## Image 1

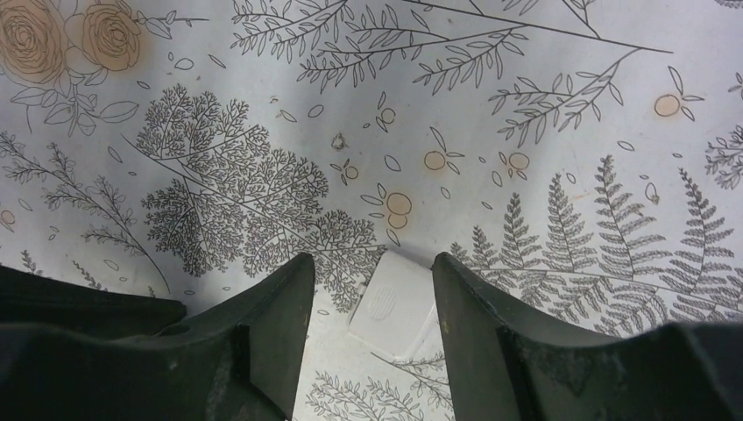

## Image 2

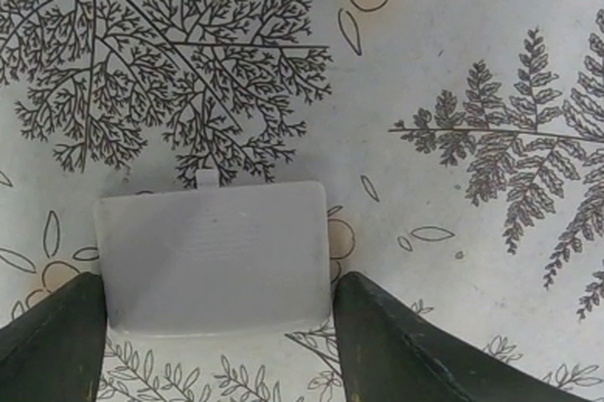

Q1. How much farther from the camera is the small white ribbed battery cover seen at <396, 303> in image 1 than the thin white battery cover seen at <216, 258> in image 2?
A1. 2.8 cm.

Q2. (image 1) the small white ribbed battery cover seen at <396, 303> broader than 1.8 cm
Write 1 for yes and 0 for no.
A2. 1

